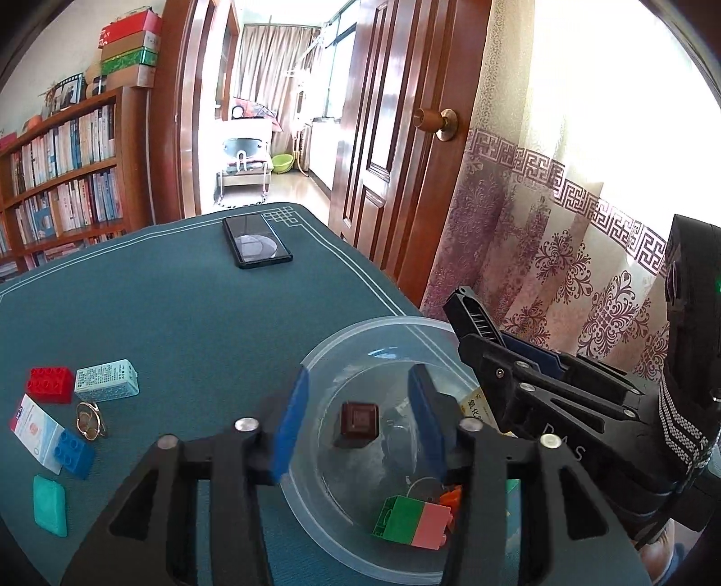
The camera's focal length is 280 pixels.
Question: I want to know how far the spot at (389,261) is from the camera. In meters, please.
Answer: 0.784m

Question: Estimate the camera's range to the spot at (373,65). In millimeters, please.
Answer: 697mm

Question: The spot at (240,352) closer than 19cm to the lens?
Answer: No

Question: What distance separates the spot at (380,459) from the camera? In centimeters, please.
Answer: 18.4cm

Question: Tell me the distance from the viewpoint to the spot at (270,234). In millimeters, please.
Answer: 405mm

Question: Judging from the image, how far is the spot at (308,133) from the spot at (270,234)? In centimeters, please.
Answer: 413.0cm

